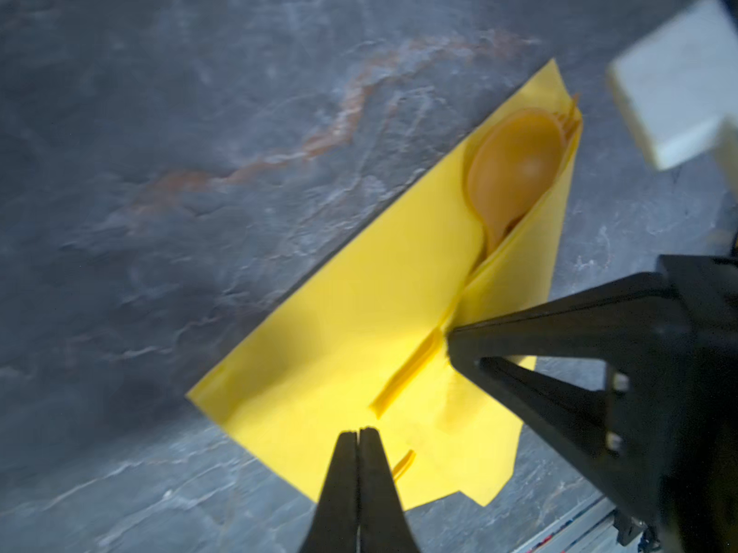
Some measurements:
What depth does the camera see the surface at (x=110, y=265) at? roughly 0.086 meters
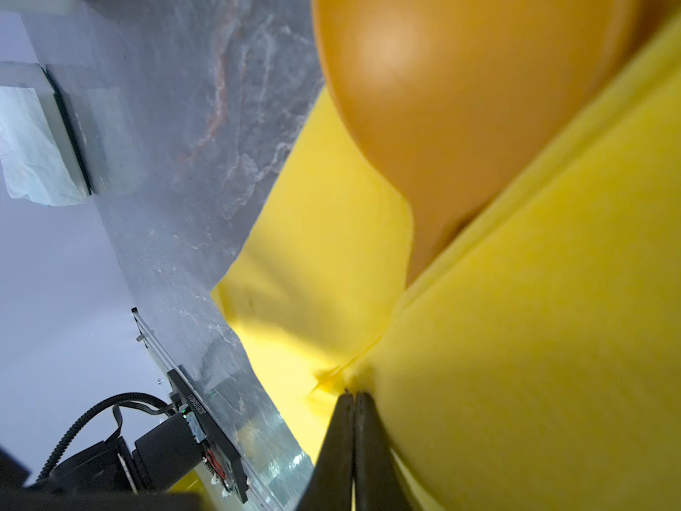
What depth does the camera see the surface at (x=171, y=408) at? roughly 0.425 meters
